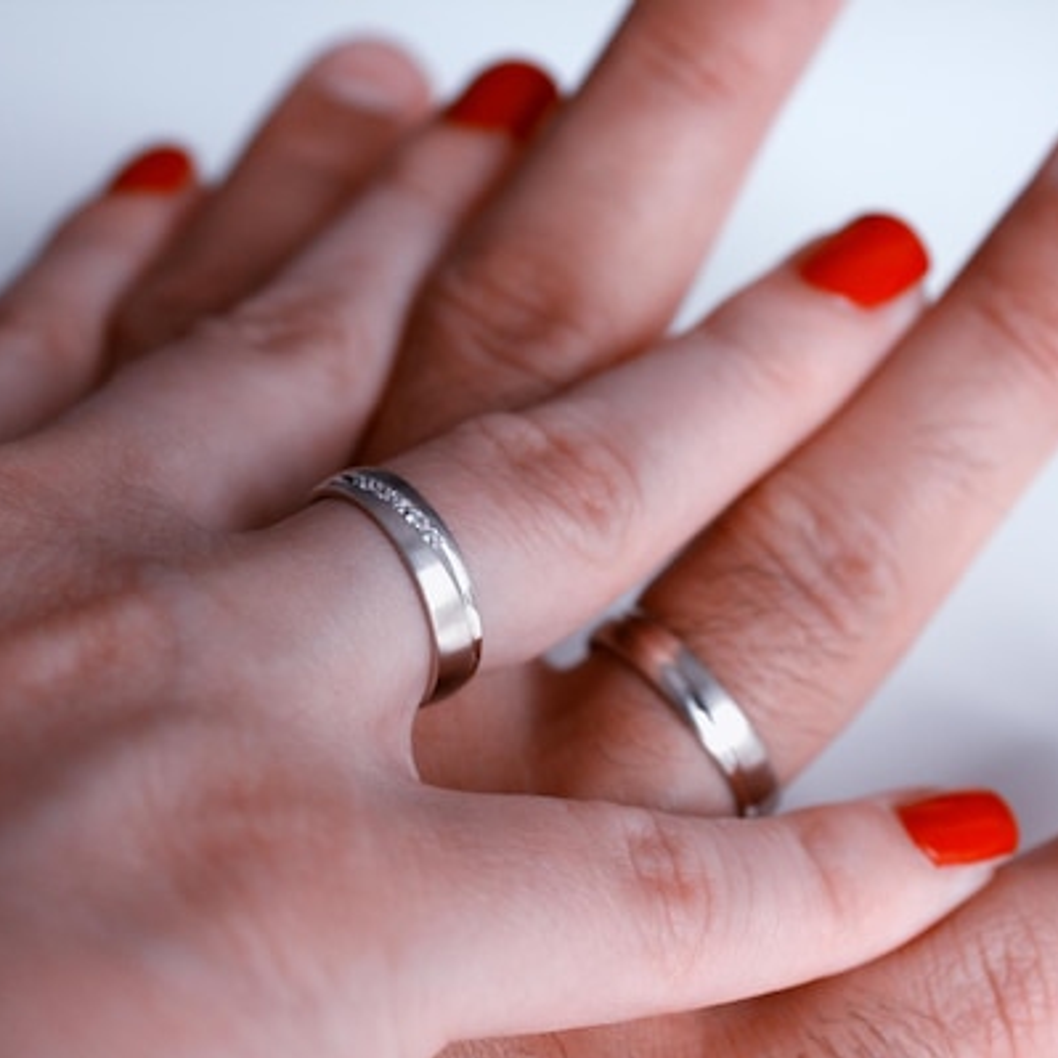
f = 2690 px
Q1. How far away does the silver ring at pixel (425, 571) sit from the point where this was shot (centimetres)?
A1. 20.8 cm

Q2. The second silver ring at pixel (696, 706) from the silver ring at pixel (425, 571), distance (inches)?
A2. 1.5 in

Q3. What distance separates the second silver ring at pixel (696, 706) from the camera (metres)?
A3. 0.235 m

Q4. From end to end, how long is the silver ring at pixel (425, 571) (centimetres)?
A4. 1.8 cm

